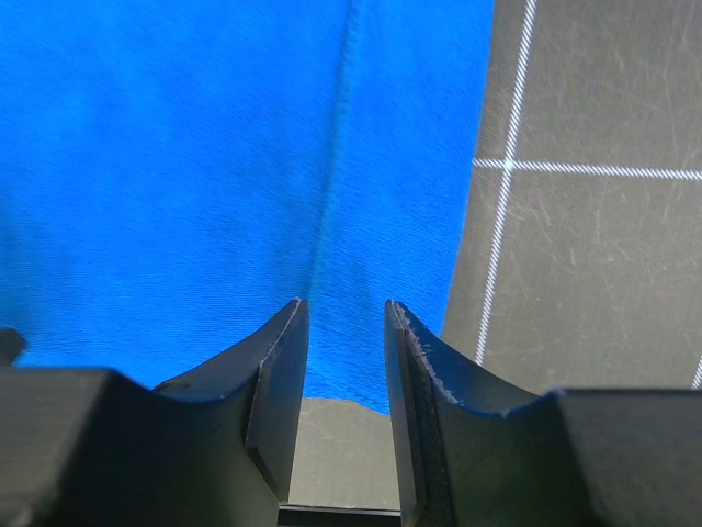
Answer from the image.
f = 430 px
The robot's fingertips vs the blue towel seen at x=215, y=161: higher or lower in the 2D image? In the 2D image, the robot's fingertips appear lower than the blue towel seen at x=215, y=161.
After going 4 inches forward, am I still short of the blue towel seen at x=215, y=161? No.
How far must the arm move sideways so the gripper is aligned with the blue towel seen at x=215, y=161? That's 5.5 centimeters to the left.
